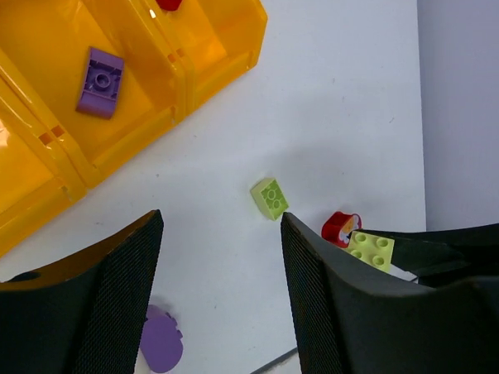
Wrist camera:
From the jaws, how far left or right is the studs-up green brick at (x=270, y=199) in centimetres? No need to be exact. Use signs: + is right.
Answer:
+5
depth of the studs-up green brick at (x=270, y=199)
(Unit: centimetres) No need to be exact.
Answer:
42
